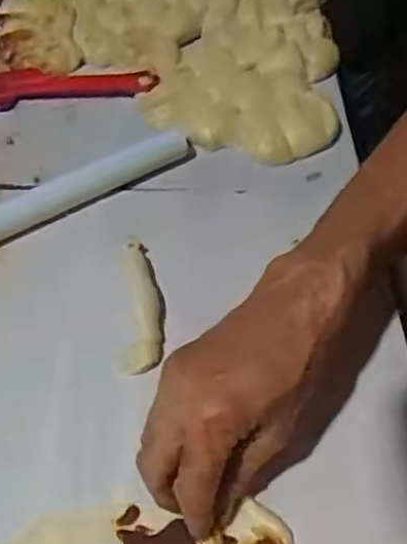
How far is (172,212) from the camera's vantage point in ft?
1.677

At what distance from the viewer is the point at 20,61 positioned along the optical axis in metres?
0.605

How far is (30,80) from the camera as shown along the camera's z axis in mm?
583

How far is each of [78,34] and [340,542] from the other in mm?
510

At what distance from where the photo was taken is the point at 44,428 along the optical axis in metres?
0.430

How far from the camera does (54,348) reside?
42.1 cm

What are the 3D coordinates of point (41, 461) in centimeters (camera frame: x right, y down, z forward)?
(-11.7, 13.6, 43.2)

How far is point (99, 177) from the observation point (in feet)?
1.624

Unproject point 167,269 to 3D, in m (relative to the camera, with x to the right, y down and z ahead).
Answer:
(-0.031, -0.001, 0.511)

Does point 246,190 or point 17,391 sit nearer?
point 17,391

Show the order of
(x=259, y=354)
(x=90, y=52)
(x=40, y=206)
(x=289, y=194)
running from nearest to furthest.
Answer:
(x=259, y=354)
(x=40, y=206)
(x=289, y=194)
(x=90, y=52)

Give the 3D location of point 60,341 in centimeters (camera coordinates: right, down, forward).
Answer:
(-10.0, 4.9, 42.3)

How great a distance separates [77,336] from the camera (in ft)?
1.389

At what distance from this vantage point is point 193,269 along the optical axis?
1.707 feet

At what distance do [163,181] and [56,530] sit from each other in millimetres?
294

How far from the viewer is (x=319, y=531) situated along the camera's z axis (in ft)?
1.423

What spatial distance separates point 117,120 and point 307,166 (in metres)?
0.172

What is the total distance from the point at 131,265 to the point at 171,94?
20.3 cm

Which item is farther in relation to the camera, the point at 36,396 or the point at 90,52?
the point at 90,52

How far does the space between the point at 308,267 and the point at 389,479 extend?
0.613 ft

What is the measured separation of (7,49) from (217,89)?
208mm

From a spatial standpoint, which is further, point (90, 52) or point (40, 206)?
point (90, 52)

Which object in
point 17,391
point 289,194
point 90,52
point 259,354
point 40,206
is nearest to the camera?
point 259,354
